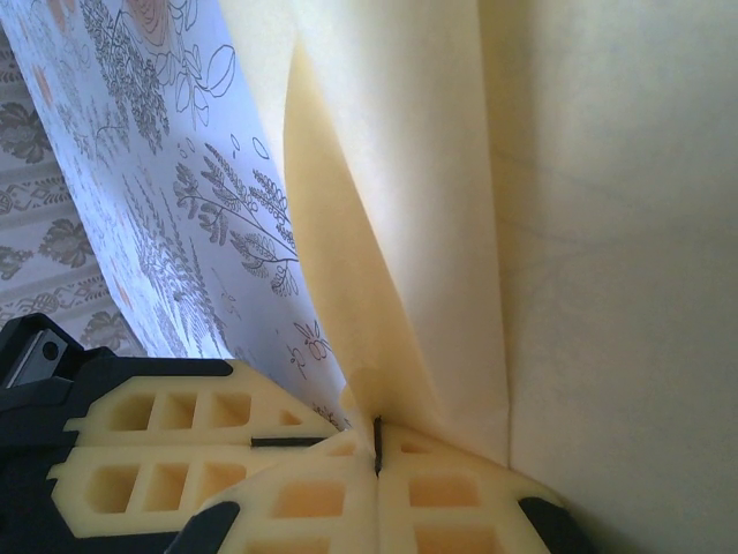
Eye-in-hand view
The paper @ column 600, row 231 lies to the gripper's right.
